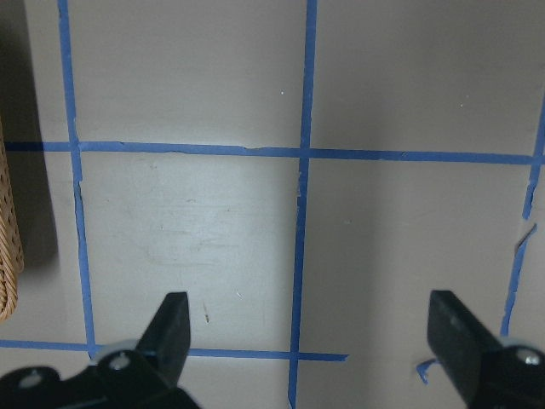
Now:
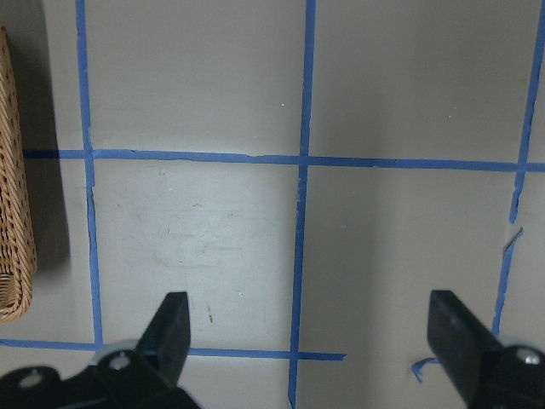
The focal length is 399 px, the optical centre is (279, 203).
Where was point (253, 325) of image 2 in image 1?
[251, 325]
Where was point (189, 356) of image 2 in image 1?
[188, 357]
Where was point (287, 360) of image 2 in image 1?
[287, 361]
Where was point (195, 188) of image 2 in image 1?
[189, 183]
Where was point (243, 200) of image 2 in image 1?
[240, 195]
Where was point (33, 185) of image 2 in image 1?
[17, 179]
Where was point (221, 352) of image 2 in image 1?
[219, 352]
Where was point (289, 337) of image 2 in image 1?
[288, 337]
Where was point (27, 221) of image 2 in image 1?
[12, 218]
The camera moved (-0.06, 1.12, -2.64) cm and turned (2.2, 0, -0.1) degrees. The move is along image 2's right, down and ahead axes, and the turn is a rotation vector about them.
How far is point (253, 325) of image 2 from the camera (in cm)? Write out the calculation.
In image 1: (251, 325)
Lens distortion: small
Corrected for the turn = (251, 325) rotated by (-2.2, 0, 0.1) degrees = (250, 342)
Disparity in y = 342 - 325 = 17 px
Pixels from centre = 342 - 203 = 139 px
Depth = (focal length · move down - pixels from centre · move ahead) / disparity = (399 · 1.12 - 139 · (-2.64)) / 17 = (446.88 - (-366.96)) / 17 = 813.84 / 17 = 47.9 cm
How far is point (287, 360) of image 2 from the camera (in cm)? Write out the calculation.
In image 1: (287, 361)
Lens distortion: small
Corrected for the turn = (287, 361) rotated by (-2.2, 0, 0.1) degrees = (287, 379)
Disparity in y = 379 - 360 = 19 px
Pixels from centre = 379 - 203 = 176 px
Depth = (focal length · move down - pixels from centre · move ahead) / disparity = (399 · 1.12 - 176 · (-2.64)) / 19 = (446.88 - (-464.64)) / 19 = 911.52 / 19 = 48.0 cm
